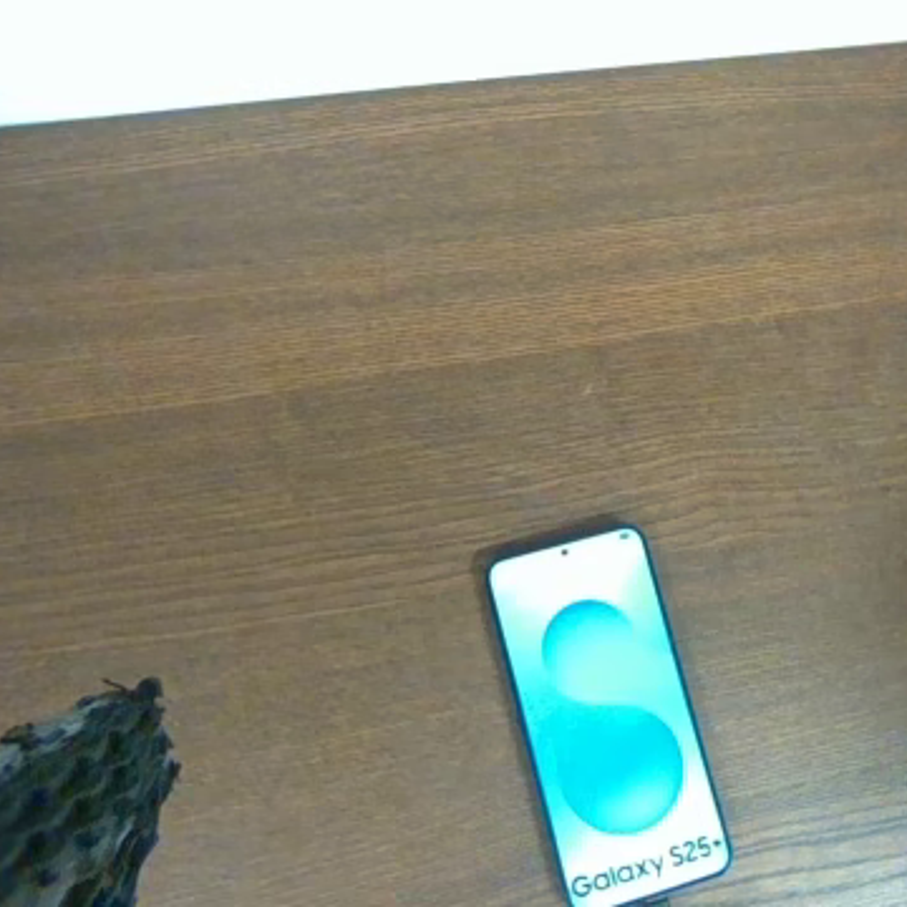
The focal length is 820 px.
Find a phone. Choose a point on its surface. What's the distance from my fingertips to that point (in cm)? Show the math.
Where the fingertips would meet: pixel (550, 744), depth ~ 9.5 cm
Phone: pixel (575, 600), depth ~ 37.0 cm
Forward = object depth - fingertip depth = 37.0 - 9.5 = 27.5 cm
Right of the fingertips ~ 0.9 cm
Down from the fingertips ~ 3.2 cm
Total distance = sqrt(forward**2 + right**2 + down**2) = sqrt(27.5**2 + 0.9**2 + 3.2**2) = 27.7 cm
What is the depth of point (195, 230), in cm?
38.9
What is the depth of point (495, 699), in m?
0.367
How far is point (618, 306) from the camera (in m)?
0.407
